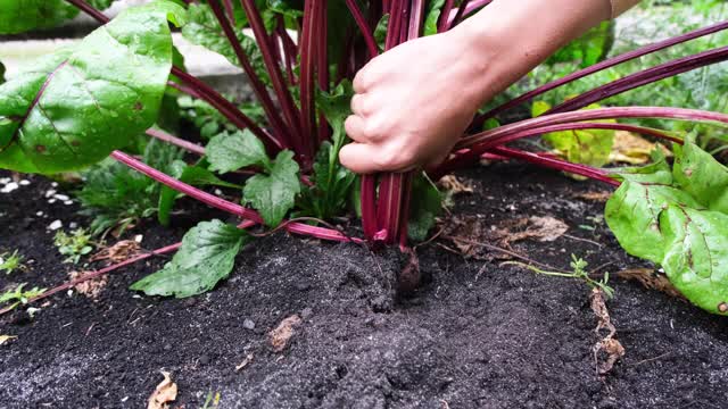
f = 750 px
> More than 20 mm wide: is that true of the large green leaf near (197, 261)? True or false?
True
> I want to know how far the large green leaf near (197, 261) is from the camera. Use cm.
43.3 cm
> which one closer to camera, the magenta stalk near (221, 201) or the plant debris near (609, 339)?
The plant debris
